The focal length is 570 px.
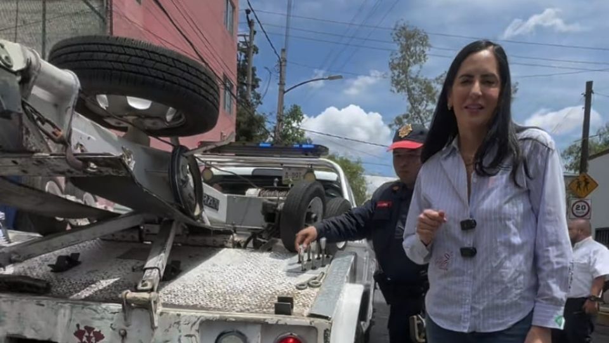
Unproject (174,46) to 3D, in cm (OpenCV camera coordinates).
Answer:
(-376, -363, 1648)

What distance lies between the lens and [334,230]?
3217 millimetres

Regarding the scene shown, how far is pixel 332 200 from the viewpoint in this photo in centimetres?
418

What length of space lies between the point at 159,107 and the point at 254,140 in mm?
26118

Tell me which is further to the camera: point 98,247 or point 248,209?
point 248,209

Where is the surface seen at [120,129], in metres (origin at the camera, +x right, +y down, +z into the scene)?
(-1.10, -0.25, 3.41)

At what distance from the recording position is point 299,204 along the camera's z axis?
133 inches

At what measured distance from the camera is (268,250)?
340 cm

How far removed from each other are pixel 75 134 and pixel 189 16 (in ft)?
52.5

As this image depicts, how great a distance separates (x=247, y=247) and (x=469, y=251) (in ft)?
6.35

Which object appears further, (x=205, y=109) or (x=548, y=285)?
(x=205, y=109)

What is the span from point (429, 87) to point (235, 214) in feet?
54.5

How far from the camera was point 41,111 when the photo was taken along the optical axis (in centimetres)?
234

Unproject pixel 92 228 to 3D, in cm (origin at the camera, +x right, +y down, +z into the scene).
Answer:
(-105, 29, 283)

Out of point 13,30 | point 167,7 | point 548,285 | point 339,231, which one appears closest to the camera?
point 548,285

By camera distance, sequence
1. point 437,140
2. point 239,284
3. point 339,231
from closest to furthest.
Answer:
point 437,140, point 239,284, point 339,231

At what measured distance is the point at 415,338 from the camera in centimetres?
299

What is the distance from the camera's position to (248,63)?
25375 millimetres

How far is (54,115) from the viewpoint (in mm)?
2414

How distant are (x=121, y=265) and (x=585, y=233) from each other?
16.2 feet

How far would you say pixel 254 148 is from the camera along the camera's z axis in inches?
207

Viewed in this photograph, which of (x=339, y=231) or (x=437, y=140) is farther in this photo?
(x=339, y=231)

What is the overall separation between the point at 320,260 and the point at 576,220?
4.31 m
